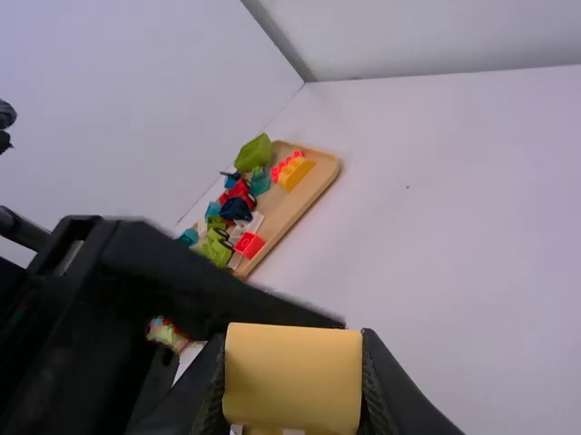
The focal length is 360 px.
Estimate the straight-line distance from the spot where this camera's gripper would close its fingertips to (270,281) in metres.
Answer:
0.343

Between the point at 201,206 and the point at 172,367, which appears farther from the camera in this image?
the point at 201,206

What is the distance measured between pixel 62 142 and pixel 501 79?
70.3 centimetres

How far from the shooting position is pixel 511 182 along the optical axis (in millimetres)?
301

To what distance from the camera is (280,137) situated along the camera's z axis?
723mm

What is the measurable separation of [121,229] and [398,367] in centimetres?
9.2

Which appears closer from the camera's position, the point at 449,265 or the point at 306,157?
the point at 449,265

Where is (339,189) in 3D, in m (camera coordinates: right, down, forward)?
(0.063, -0.041, 0.464)

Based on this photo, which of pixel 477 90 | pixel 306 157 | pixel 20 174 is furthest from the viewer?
pixel 20 174

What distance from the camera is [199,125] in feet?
2.473

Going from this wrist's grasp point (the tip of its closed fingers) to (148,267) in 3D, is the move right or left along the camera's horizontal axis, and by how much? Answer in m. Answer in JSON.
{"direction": "left", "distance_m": 0.044}

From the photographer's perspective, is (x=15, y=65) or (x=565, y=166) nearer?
(x=565, y=166)

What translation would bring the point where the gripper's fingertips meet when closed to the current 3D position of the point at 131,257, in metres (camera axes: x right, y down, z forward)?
(-0.050, -0.024, 0.014)

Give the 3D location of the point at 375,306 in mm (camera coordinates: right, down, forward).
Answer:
(73, 75, 311)

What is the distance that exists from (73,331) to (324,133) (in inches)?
21.33

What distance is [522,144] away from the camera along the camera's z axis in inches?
12.57

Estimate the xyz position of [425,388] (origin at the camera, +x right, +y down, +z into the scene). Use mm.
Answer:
(91, 114, 242)

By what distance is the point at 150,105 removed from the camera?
2.291 ft

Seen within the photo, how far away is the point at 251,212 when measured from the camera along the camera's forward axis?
1.804 ft

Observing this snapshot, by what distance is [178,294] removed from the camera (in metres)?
0.106

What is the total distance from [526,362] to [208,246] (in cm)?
42.0

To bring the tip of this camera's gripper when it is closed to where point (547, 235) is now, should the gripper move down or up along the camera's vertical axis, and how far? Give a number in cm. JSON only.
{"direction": "up", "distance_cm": 2.5}

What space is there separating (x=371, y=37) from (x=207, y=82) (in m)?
0.349

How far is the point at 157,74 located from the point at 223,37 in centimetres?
15.9

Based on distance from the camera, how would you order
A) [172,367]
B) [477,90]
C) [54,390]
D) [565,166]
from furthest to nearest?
[477,90] > [565,166] > [172,367] > [54,390]

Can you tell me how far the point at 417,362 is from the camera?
0.256 meters

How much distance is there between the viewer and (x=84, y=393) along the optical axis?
0.106 meters
